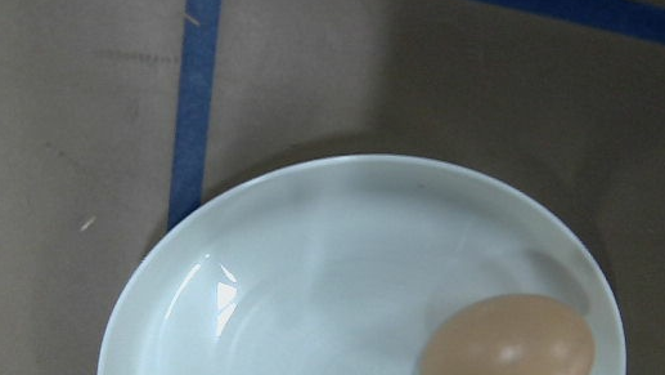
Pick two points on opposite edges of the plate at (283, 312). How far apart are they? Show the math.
Actual size: about 18.0 cm
Edge pixels: (100, 352), (624, 352)
Apparent size = 624 - 100 = 524 px
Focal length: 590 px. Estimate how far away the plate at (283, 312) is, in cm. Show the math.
Distance = focal length * actual size / apparent size = 590 * 18.0 / 524 = 20.3 cm
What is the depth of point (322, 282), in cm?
20.9
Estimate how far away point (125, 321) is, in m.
0.196
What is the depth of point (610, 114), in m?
0.194
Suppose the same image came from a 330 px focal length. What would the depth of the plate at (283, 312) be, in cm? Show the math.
Distance = focal length * actual size / apparent size = 330 * 18.0 / 524 = 11.3 cm
